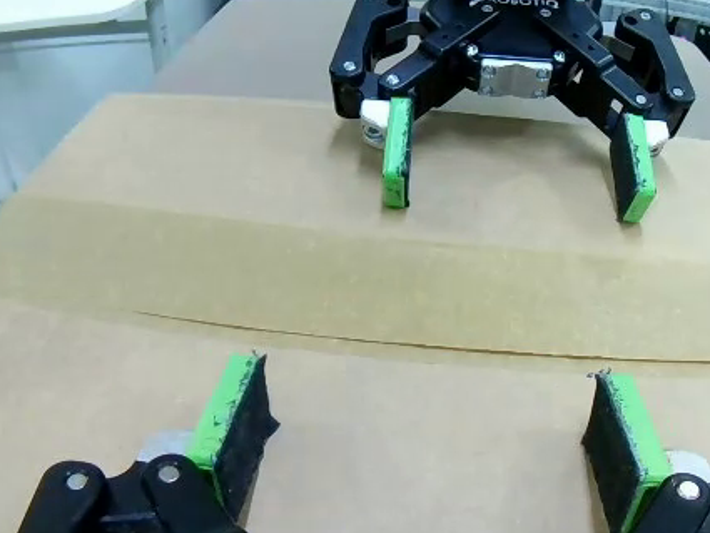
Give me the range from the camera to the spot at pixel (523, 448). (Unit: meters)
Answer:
0.148
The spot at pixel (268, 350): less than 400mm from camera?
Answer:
Yes.
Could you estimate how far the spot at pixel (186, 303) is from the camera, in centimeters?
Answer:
18.7
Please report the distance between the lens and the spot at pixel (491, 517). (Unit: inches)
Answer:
5.1
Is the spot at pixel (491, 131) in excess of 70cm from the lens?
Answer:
No.
